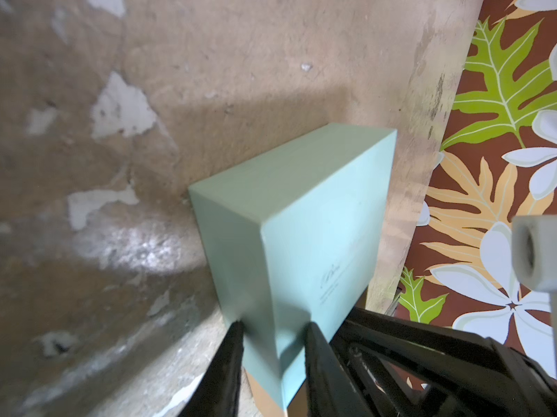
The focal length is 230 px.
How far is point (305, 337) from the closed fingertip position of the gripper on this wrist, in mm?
12

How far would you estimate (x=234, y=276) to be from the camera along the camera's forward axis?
3.13 inches

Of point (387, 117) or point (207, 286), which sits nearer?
point (207, 286)

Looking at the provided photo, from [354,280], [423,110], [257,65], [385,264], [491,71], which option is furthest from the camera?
[491,71]

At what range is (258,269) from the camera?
67 millimetres

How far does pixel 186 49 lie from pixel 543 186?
2.032 feet

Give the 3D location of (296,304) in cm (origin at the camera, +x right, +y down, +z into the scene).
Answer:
(0.6, 3.1, 8.1)

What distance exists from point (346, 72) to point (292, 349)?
133mm

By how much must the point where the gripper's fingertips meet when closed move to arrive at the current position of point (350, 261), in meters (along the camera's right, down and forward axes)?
(0.035, -0.026, 0.015)

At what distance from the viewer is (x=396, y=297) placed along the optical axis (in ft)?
1.861

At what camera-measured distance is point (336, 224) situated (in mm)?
87

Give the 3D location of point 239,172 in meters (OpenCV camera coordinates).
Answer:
(-0.014, -0.012, 0.084)

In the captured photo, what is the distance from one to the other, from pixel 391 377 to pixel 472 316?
50.6 cm

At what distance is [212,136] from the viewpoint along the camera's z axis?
7.9 centimetres

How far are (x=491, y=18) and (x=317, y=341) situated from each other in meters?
0.676

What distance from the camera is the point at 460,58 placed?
0.382 meters

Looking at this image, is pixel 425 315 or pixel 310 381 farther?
pixel 425 315

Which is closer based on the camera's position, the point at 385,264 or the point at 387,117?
the point at 387,117

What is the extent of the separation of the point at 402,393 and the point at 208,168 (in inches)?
6.53

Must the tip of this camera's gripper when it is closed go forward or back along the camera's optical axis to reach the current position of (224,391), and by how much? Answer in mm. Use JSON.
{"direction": "back", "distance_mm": 32}

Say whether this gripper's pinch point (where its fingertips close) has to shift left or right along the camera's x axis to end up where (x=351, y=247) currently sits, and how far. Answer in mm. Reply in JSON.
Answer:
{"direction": "right", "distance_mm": 34}

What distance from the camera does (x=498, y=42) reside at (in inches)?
17.82

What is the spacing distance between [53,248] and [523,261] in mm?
176

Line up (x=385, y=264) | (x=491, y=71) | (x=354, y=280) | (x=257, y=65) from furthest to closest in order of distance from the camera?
(x=491, y=71), (x=385, y=264), (x=354, y=280), (x=257, y=65)

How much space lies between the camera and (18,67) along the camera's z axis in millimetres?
44

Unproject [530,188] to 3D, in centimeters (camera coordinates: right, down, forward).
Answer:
(46.5, -3.5, 43.7)

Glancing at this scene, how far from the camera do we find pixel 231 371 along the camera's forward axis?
0.072 meters
